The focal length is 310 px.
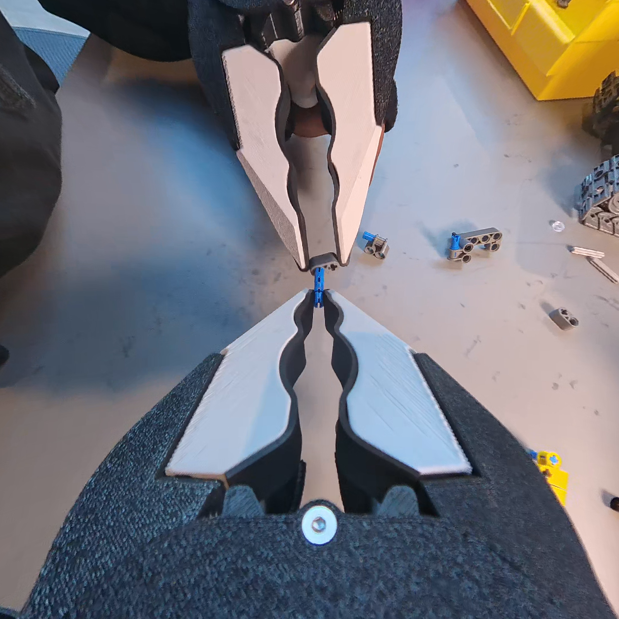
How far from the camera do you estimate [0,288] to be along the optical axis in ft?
0.614

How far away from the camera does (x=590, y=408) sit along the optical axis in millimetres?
178

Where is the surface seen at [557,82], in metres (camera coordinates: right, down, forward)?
(0.226, -0.204, 0.282)

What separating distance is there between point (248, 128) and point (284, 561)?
0.163 m

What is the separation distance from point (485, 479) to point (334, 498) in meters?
0.113

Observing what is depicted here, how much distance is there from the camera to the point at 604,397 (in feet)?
0.597

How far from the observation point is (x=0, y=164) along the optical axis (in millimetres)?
165

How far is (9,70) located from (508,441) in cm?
29.0

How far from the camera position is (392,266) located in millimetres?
212

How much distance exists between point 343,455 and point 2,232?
0.643 feet

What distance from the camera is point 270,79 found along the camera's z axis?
5.79 inches

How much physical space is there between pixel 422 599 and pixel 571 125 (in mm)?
400

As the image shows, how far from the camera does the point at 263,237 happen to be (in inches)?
8.43

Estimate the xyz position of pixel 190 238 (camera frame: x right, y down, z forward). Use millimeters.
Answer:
(-77, -45, 210)

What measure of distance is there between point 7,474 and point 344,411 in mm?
174

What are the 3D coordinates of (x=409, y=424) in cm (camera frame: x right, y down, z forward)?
(2.4, 2.7, 7.1)

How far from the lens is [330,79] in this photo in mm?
144

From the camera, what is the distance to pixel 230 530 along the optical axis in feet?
0.163
